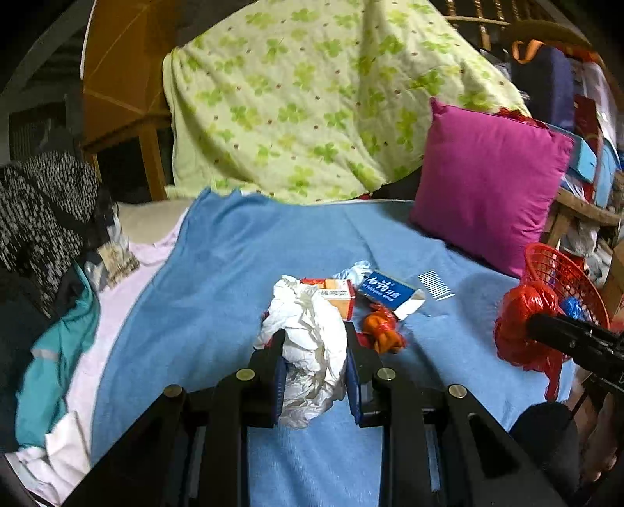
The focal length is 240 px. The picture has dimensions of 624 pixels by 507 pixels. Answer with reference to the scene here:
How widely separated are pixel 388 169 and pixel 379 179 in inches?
2.39

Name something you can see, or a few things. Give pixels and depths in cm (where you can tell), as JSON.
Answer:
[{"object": "orange wrapper", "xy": [382, 331], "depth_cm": 31.0}, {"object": "red plastic bag", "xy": [523, 327]}, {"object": "blue blanket", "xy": [218, 280], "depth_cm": 46.2}, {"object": "crumpled white tissue wad", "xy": [307, 346], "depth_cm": 9.3}, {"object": "red mesh basket", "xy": [561, 273]}]

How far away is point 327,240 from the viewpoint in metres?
0.580

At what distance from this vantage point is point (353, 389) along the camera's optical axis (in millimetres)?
79

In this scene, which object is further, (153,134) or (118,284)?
(153,134)

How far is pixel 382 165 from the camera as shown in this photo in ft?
2.962

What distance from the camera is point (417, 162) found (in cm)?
75.1

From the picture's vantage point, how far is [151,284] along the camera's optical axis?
1.514 feet

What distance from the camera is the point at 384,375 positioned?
7.7 cm

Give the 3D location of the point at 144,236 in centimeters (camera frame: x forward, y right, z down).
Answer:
(63.7, -54.3, -10.3)

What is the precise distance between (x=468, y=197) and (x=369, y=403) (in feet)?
1.746

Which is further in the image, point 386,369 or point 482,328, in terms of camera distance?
point 482,328

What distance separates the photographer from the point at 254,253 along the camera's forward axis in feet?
1.797

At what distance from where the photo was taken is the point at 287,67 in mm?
757

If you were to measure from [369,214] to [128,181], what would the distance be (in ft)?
3.296

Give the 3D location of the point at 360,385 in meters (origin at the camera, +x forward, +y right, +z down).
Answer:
(0.075, 0.017, 0.041)

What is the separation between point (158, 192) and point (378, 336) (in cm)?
98.2

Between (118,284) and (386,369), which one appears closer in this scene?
(386,369)
